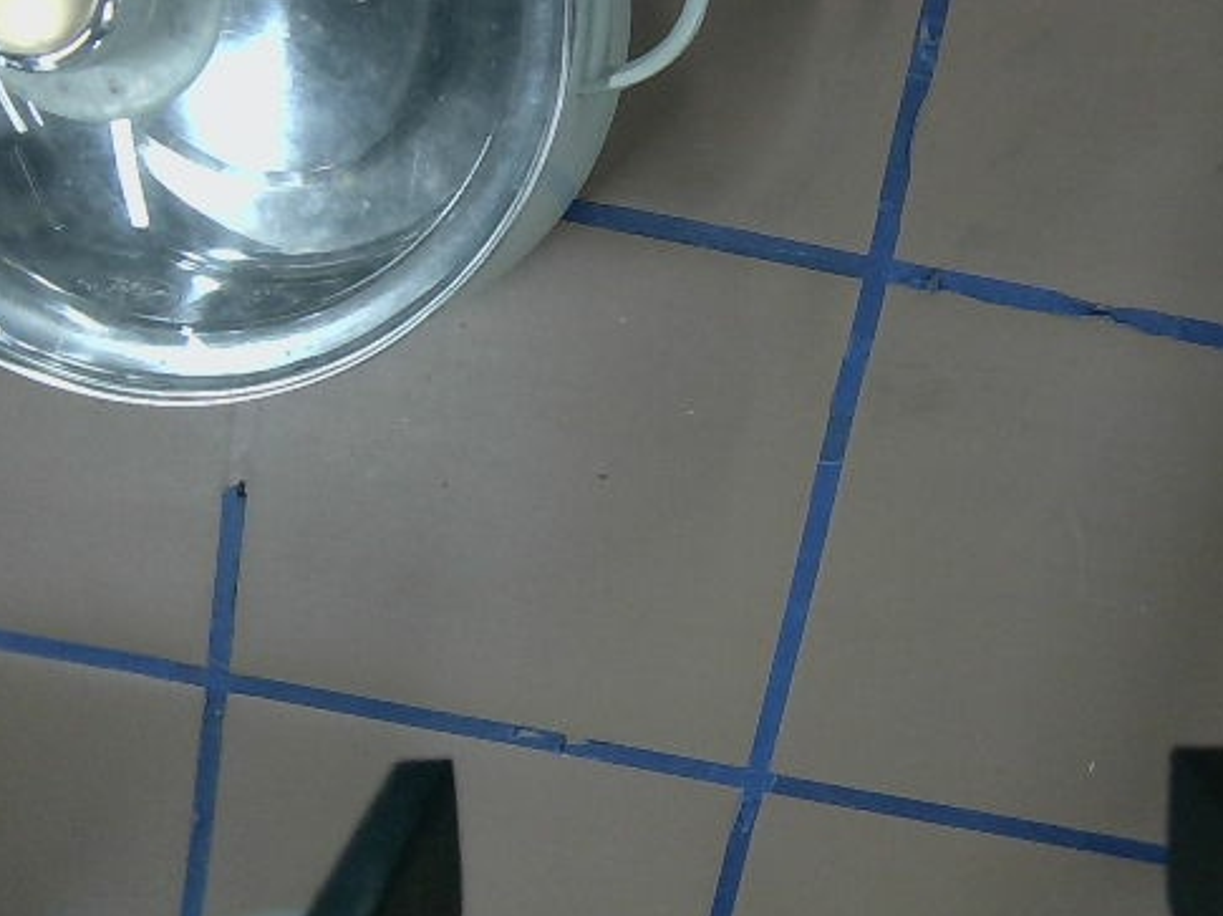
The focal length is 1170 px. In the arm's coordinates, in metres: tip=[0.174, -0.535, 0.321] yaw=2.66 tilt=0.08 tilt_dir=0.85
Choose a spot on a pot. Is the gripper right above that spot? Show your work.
Pot: pixel (268, 21)
Where the gripper would land: (765, 346)
Error right in the picture ≈ -0.166 m
Error up in the picture ≈ 0.126 m
Picture right, in the arm's axes = (cos(yaw), sin(yaw)) = (cos(2.66), sin(2.66)) = (-0.886, 0.463)
Picture up, in the arm's axes = (-sin(yaw), cos(yaw)) = (-0.463, -0.886)
Move = error right × picture right + error up × picture up = -0.166 × (-0.886, 0.463) + 0.126 × (-0.463, -0.886) = (0.089, -0.188) m
Target = tip + move = (0.174, -0.535) + (0.089, -0.188) = (0.263, -0.723) m
Distance to move = √(0.089² + (-0.188)²) = 0.208 m
Lined up (within 0.02 m)? 0.208 ≥ 0.02, so no
